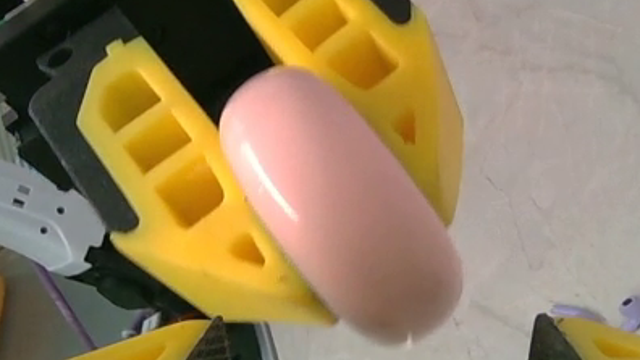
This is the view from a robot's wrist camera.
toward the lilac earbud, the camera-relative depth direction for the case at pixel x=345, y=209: farther
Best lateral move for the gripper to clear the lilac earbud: left.
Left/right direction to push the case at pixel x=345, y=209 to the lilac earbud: right.
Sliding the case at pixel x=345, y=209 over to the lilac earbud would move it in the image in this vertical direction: down.
